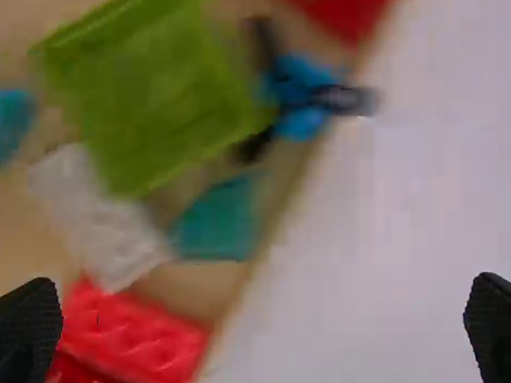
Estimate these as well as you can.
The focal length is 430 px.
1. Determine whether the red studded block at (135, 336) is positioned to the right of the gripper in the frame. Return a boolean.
false
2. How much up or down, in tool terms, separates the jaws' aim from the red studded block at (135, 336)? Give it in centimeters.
down by 8.5 centimetres
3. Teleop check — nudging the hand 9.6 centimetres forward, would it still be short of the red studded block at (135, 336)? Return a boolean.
false
